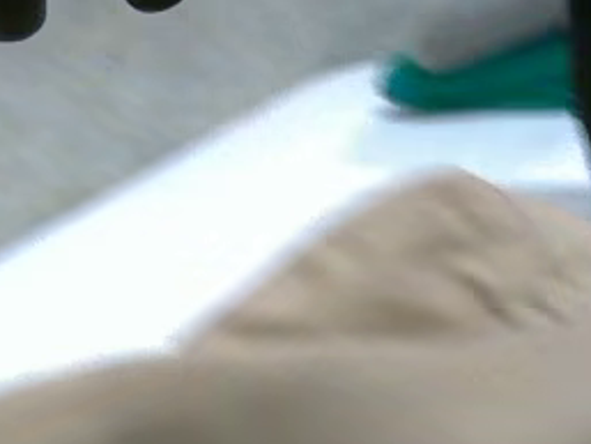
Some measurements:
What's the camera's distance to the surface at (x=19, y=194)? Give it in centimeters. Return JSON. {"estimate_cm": 74.0}
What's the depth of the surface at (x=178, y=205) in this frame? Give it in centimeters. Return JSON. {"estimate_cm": 68.0}
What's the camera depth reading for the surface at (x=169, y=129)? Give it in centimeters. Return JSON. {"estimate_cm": 84.5}
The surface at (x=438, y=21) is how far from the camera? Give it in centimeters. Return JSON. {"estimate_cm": 62.0}
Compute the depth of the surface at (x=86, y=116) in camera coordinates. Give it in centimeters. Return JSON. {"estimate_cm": 78.4}
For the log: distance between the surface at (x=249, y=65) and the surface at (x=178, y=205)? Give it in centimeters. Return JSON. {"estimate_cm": 27.0}
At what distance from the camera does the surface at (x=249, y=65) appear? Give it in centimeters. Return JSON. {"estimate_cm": 90.8}
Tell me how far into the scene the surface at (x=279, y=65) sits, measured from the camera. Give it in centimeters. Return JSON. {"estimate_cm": 93.4}
